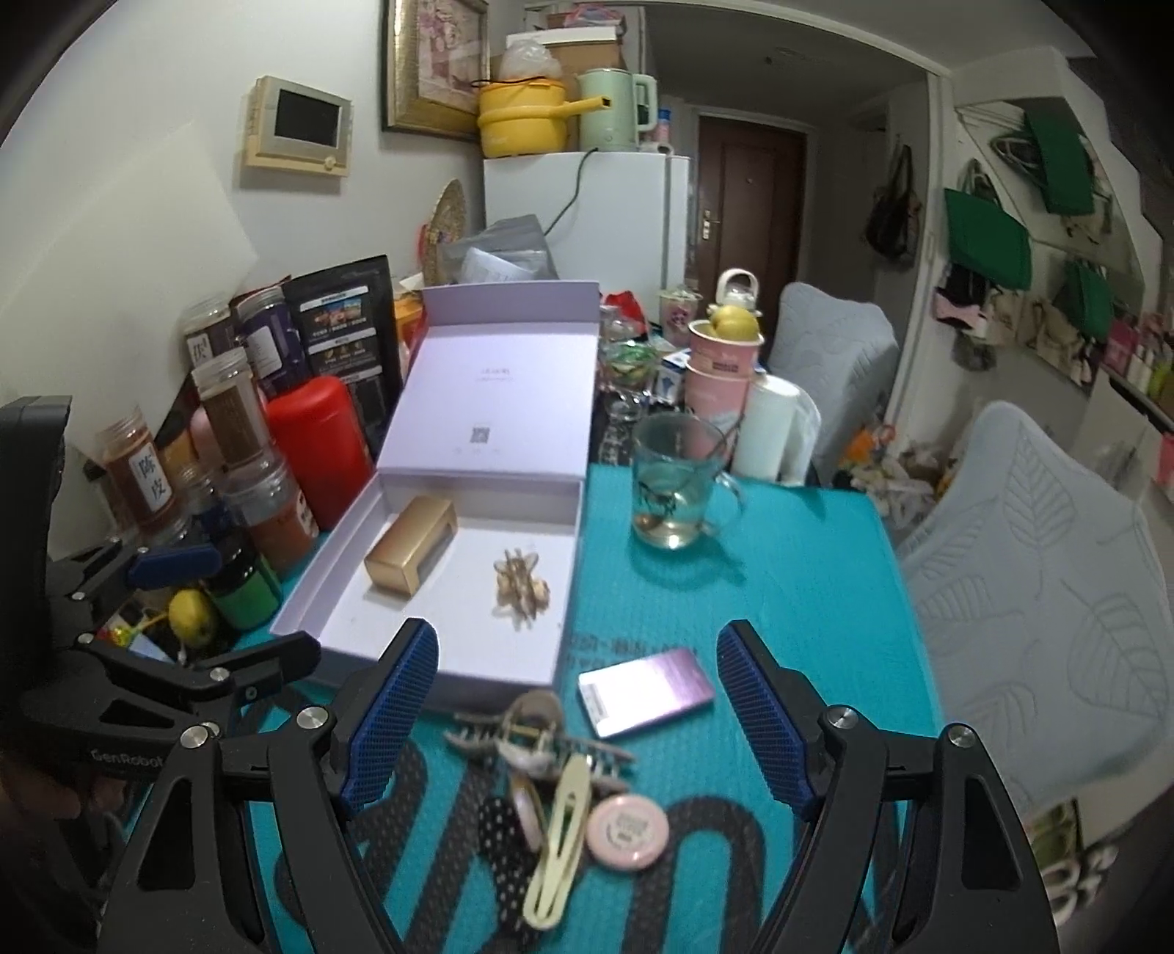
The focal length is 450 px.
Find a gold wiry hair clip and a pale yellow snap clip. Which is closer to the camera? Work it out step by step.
Gold wiry hair clip: pixel (519, 582), depth: about 36.0 cm
Pale yellow snap clip: pixel (562, 845), depth: about 20.7 cm
Comparison: 20.7 < 36.0
Closer: pale yellow snap clip
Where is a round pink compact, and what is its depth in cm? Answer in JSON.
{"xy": [626, 828], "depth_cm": 21.1}
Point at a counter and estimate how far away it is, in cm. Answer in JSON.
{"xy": [808, 588], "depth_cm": 38.1}
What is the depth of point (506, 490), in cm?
44.1
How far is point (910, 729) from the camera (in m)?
0.250
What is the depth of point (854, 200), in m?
1.974
